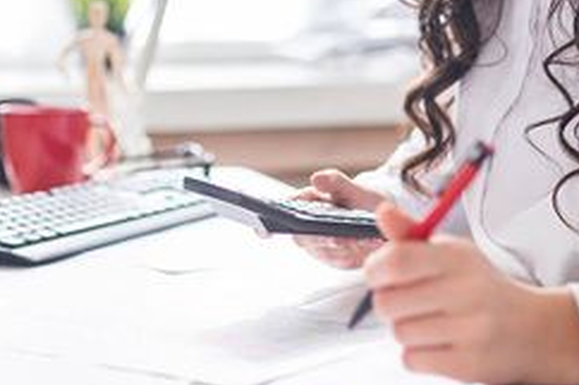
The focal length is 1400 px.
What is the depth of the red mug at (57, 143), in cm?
156.6
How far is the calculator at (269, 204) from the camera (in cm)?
108.5
